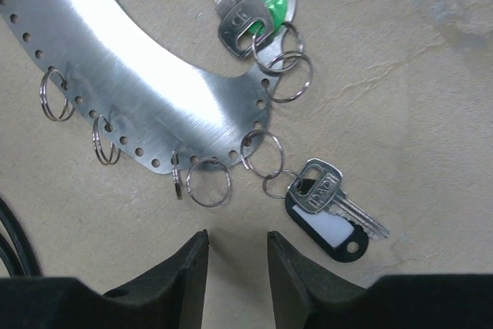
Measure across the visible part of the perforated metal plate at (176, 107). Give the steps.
Real span: about 12.3 cm
Edge pixels: (11, 30), (243, 135)
Apparent span = sqrt((243 - 11)^2 + (135 - 30)^2) = 255 px
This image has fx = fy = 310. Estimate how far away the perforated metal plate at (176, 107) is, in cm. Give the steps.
Distance = focal length * real span / apparent span = 310 * 12.3 / 255 = 15.0 cm
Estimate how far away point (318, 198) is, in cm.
14.9
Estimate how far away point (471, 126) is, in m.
0.141
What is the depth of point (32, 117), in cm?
15.5
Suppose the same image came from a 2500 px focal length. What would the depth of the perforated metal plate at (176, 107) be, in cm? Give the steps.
Distance = focal length * real span / apparent span = 2500 * 12.3 / 255 = 120.6 cm
